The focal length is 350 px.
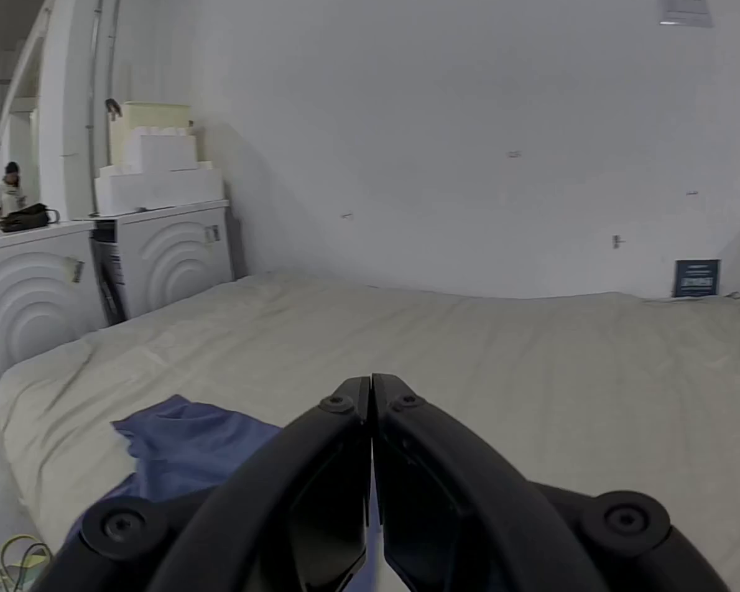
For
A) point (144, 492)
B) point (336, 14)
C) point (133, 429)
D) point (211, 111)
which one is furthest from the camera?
point (211, 111)

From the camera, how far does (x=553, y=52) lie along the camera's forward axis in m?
0.822

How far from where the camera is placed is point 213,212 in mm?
1450

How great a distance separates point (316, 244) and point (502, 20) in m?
1.128

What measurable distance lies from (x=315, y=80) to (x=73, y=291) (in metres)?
1.219

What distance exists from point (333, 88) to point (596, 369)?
1.283 m

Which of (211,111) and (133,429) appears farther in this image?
(211,111)

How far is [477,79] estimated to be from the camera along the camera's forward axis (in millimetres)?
968

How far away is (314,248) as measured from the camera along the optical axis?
1483 millimetres

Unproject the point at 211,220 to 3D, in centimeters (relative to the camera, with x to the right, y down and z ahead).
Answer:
(-70.8, -31.2, 144.2)

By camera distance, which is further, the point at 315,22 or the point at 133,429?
the point at 315,22

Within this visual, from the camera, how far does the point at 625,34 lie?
0.687m

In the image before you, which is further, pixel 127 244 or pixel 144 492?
pixel 127 244

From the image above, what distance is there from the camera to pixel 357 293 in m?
1.231

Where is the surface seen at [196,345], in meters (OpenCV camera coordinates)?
(-0.449, 0.144, 0.858)

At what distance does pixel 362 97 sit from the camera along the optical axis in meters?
1.167

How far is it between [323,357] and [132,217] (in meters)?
0.914

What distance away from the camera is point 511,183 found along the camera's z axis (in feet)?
3.409

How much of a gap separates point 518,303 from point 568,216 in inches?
12.81

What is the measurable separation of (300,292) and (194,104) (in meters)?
1.291

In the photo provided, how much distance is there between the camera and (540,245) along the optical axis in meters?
1.060

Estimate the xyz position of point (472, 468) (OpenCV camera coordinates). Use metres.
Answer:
(0.020, 0.036, 0.066)

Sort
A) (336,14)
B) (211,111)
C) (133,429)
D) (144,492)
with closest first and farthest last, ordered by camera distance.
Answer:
1. (144,492)
2. (133,429)
3. (336,14)
4. (211,111)
